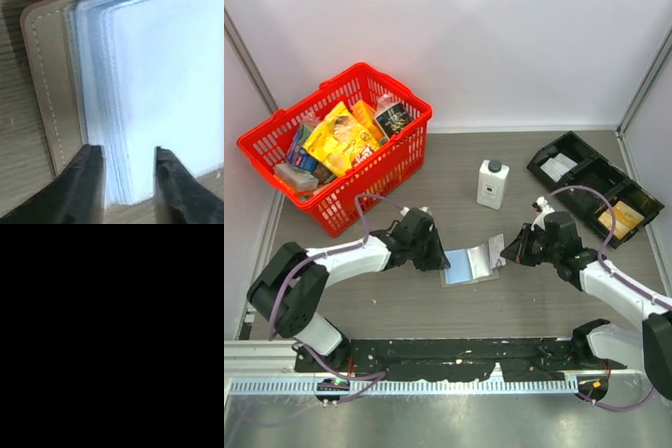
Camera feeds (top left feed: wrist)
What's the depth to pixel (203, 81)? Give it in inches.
~6.8 in
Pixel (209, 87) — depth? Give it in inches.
~6.9 in
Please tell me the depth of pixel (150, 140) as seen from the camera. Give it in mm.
~174 mm
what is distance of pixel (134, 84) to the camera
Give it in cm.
~15.6 cm
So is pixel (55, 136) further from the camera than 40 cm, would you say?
no
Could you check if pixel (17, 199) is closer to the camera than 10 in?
yes
